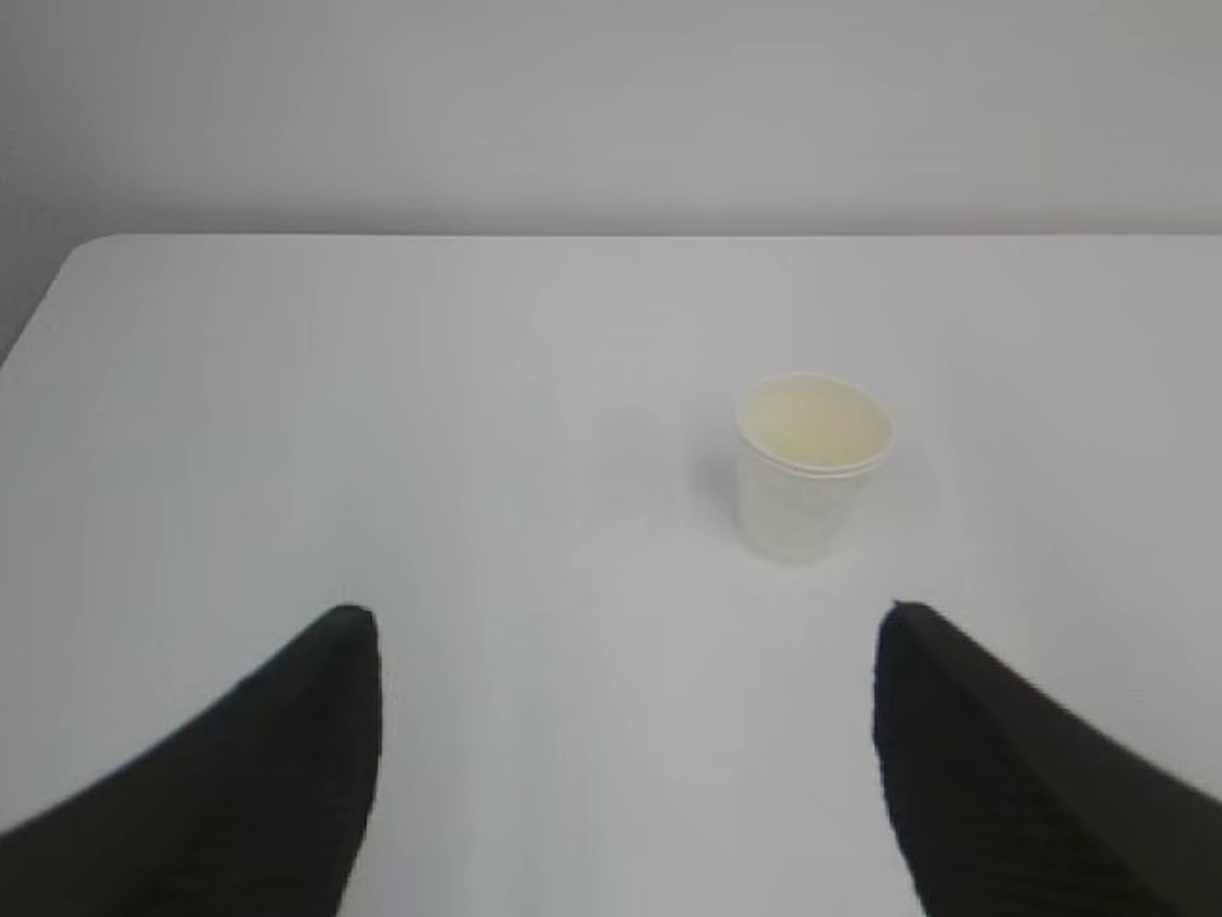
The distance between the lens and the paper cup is 50.2 centimetres.
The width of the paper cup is 6.8 centimetres.
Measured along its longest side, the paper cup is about 9.8 centimetres.
